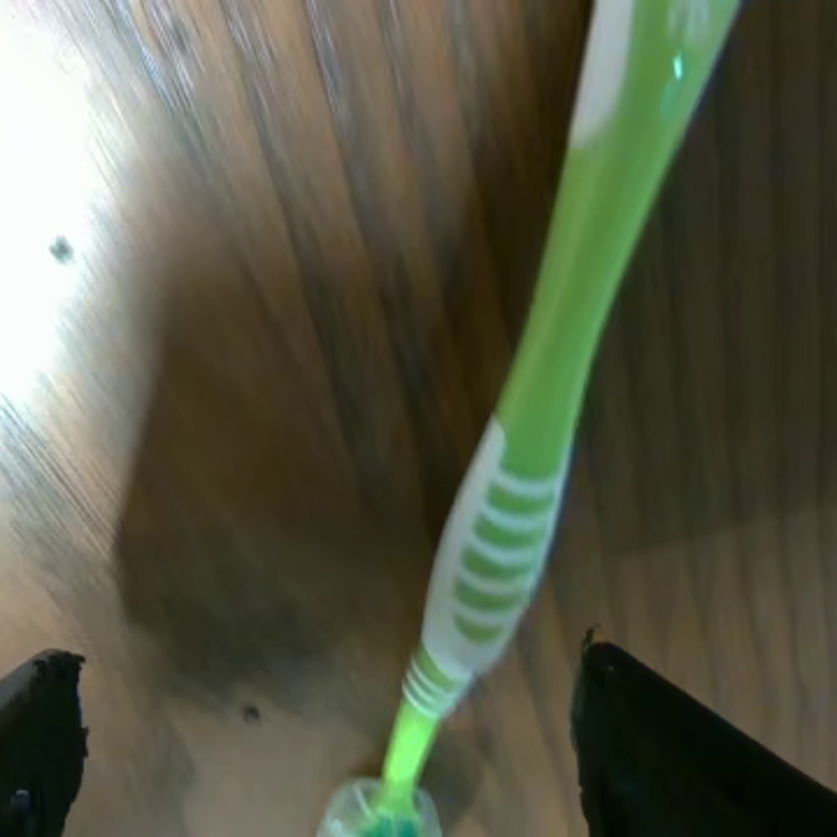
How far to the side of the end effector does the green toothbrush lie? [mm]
right: 34mm
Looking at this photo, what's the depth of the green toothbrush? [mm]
approx. 71mm
